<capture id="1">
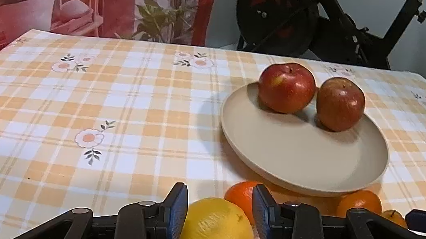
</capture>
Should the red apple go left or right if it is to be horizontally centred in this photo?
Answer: Left
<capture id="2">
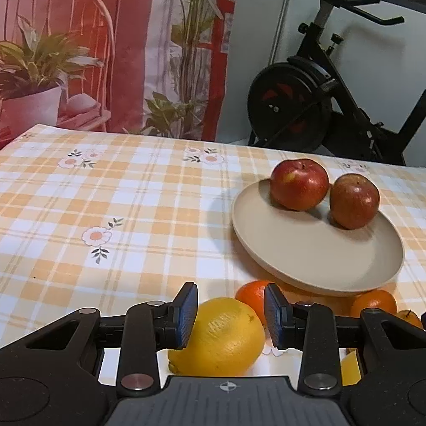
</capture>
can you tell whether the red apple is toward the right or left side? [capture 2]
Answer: Right
